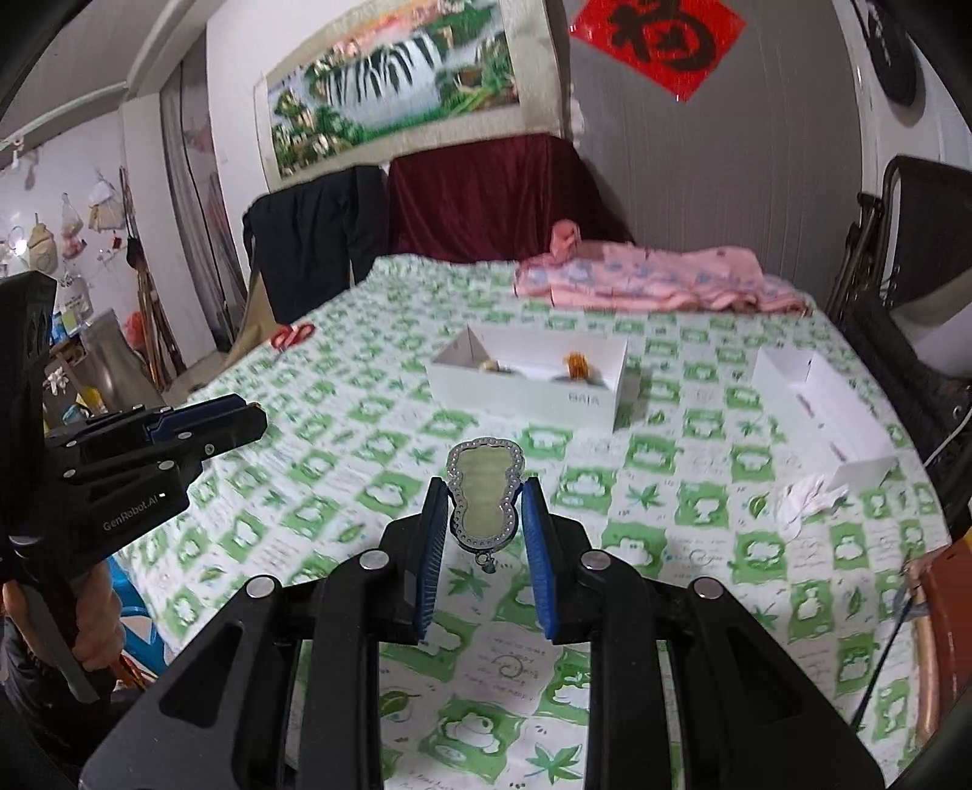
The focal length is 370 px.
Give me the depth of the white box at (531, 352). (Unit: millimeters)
418 mm
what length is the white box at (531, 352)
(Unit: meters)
0.198 m
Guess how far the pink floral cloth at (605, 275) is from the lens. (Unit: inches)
23.9 in
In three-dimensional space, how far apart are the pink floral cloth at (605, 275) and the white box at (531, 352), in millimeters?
297 mm
